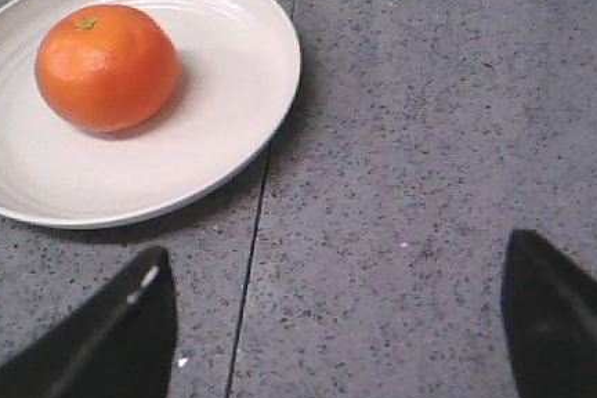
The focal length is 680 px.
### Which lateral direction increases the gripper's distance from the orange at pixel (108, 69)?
right

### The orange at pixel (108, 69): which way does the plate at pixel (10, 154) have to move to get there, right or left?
right

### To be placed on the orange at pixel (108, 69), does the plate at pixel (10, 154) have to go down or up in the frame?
up

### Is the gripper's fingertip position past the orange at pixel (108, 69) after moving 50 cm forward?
yes

